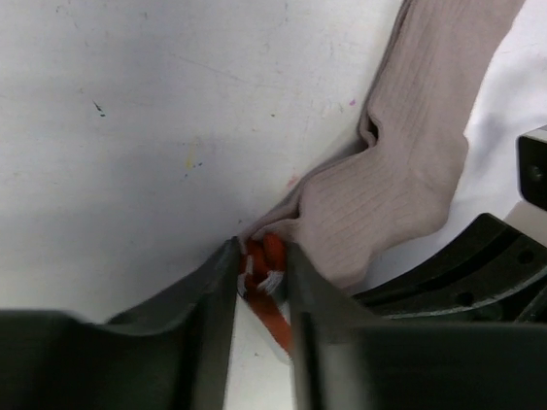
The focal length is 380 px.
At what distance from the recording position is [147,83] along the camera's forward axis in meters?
0.108

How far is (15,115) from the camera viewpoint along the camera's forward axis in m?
0.093

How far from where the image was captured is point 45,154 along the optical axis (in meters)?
0.100

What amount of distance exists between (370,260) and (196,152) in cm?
12.4

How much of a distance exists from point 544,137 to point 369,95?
9.8 centimetres

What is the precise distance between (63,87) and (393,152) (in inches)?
5.55

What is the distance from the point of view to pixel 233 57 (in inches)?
4.72

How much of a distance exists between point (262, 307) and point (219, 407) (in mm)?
44

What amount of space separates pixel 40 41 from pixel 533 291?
20.3cm

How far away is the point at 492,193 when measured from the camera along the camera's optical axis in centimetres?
28.3

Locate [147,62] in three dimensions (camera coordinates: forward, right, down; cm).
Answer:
(10.5, -3.5, -4.0)

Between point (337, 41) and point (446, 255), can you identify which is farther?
point (446, 255)

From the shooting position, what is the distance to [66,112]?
99mm

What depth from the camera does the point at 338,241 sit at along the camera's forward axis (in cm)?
18.2

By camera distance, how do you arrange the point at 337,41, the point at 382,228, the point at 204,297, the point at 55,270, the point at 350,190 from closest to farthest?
the point at 204,297 < the point at 55,270 < the point at 337,41 < the point at 350,190 < the point at 382,228

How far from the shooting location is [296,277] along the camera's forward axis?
0.344ft

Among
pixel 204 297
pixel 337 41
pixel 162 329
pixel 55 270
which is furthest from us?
pixel 337 41

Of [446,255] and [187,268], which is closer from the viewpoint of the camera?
[187,268]

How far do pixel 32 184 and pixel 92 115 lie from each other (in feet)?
0.080

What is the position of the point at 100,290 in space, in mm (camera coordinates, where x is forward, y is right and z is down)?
(126, -58, 29)

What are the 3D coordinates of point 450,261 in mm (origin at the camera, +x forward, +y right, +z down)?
(193, 91, 29)

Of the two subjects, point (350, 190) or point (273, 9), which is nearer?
point (273, 9)

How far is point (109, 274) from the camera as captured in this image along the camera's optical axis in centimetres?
12.6
